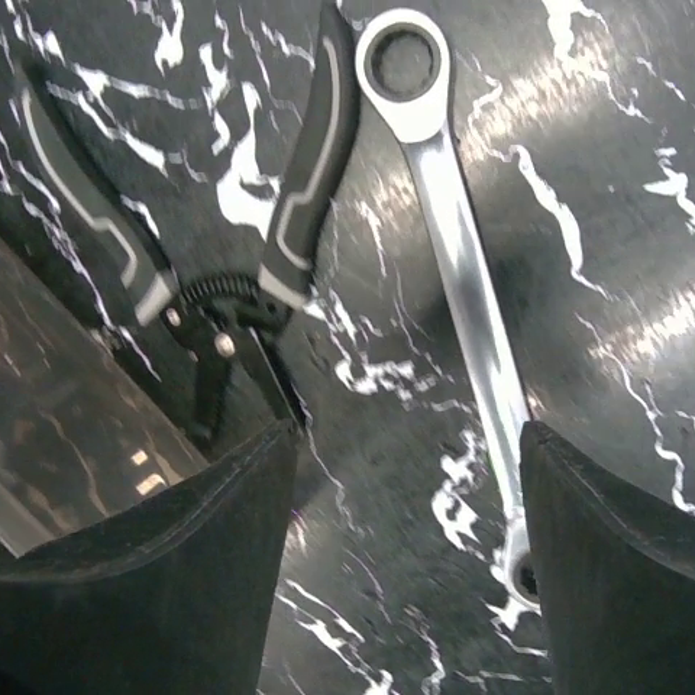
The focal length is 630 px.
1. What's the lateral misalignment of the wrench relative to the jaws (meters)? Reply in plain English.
Roughly 0.01m right for the wrench.
